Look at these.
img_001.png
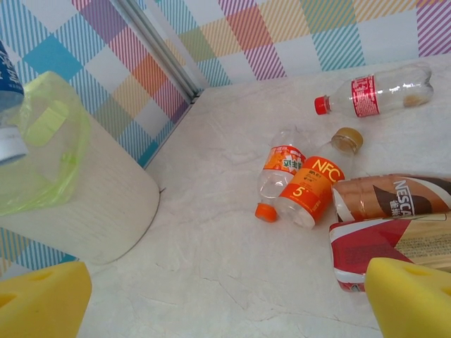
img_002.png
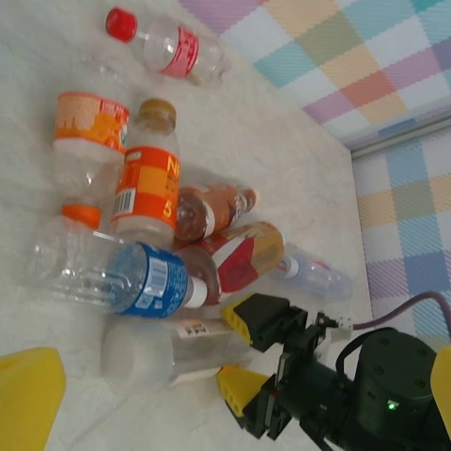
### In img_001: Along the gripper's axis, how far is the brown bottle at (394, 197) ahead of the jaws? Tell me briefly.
Roughly 17.7cm ahead of the tips.

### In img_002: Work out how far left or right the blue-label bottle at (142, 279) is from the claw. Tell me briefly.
That's 8.3cm to the left.

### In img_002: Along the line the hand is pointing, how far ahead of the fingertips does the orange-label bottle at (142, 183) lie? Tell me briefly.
24.6cm more.

